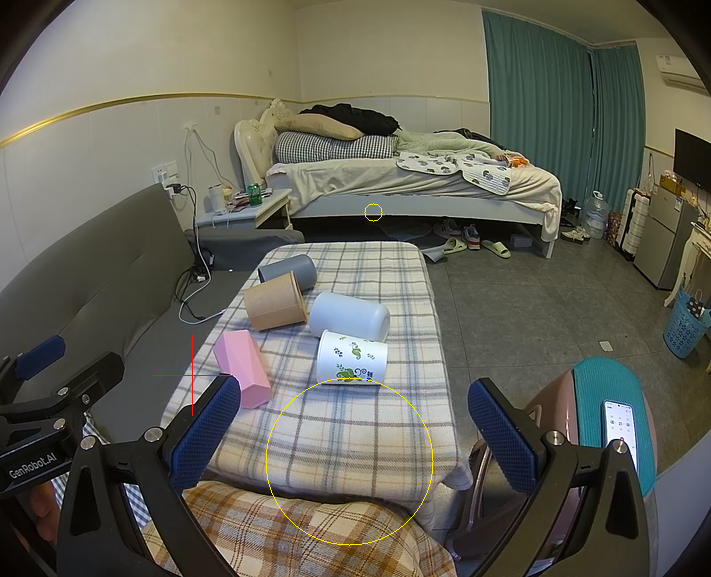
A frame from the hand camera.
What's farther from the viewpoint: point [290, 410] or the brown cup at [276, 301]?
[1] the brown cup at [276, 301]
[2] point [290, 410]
1
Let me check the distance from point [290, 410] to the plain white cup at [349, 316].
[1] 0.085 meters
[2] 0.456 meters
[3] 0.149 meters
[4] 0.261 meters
3
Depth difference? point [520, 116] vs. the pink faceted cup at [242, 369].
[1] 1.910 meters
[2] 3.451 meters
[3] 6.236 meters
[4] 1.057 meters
1
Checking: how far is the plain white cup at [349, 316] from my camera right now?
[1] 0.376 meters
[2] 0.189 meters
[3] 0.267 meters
1
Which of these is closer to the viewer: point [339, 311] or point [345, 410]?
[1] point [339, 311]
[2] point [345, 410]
2
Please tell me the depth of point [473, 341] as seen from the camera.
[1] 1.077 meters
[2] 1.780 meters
1
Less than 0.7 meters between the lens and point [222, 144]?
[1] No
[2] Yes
1
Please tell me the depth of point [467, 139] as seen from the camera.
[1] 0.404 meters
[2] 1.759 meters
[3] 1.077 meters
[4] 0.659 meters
2
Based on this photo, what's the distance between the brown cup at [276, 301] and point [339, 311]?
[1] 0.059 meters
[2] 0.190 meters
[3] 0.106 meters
3
